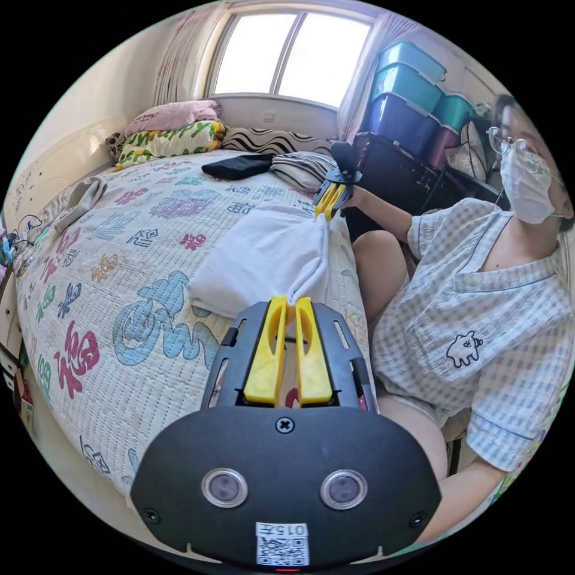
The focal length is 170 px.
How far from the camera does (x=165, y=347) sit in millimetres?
174

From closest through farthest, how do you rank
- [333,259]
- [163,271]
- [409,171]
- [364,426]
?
[364,426] < [163,271] < [333,259] < [409,171]

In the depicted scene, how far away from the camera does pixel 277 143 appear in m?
1.033

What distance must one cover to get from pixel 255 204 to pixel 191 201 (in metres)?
0.184

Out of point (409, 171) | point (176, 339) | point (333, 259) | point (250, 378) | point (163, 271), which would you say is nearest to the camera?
point (250, 378)

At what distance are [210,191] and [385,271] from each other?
1.864 ft

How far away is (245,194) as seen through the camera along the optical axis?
0.458 meters

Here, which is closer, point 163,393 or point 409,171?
point 163,393

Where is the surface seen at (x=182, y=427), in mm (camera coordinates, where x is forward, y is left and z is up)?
(40, 38, -47)

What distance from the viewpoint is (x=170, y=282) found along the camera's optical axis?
0.230m

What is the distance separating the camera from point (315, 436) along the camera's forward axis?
0.041 m

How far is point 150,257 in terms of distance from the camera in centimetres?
24.6

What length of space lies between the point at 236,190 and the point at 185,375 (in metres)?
0.527

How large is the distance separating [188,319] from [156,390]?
0.104 metres

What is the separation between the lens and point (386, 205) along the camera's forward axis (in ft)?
1.350

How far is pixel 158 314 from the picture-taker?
19.8 cm

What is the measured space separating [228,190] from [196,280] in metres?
0.403

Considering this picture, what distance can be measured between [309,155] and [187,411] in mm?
894

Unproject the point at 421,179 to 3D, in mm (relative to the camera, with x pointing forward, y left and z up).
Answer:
(767, -899, 774)

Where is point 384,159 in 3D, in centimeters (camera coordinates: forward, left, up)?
(77.5, -60.8, 86.1)

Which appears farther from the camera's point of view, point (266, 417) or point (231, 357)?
point (231, 357)

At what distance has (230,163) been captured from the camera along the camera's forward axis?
0.550 metres
